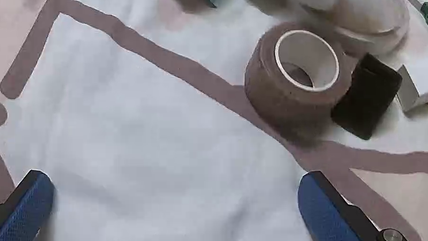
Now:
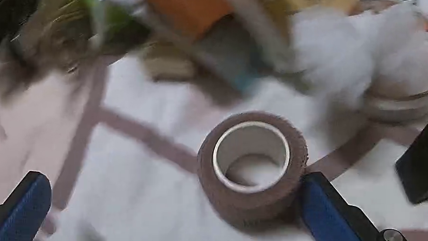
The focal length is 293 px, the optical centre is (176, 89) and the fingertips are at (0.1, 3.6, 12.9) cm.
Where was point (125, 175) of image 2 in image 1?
[88, 61]
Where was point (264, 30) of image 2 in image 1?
out of view
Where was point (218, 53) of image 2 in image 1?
out of view
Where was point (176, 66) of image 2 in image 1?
out of view
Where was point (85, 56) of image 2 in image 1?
out of view
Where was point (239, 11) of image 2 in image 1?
out of view
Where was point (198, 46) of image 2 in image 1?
out of view
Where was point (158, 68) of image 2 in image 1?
out of view
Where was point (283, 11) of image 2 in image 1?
out of view
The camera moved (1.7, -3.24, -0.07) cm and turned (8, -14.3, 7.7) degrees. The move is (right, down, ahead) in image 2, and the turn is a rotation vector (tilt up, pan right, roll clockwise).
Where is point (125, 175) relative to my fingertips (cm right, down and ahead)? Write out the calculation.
Match in image 1: (88, 61)
Lens distortion: small
Corrected for the turn = (88, 61) rotated by (-8, 14.3, -7.7) degrees = (163, 109)
Parallax in y = 109 - 175 = -66 px
Pixels from centre = 109 - 89 = 20 px
Depth = (focal length × move down - pixels from centre × move ahead) / parallax = (293 × (-3.24) - 20 × (-0.07)) / (-66) = (-949.32 - (-1.4)) / (-66) = -947.92 / (-66) = 14.4 cm
Right of the camera ≈ -2.6 cm
Down from the camera ≈ 4.4 cm
Offset = (right, down, depth) - fingertips = (-2.6, 4.4, 14.4) - (0.1, 3.6, 12.9) = (-2.7, 0.8, 1.5) cm
Between the fingers? maybe
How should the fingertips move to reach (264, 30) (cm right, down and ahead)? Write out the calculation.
Match in image 1: out of view, so can't triangulate
Depth by eye ≈ 12.6 cm
Right of the camera ≈ 4.0 cm
Down from the camera ≈ -2.7 cm
Offset = (right, down, depth) - fingertips = (4.0, -2.7, 12.6) - (0.1, 3.6, 12.9) = (3.9, -6.3, -0.3) cm
Between the fingers? no
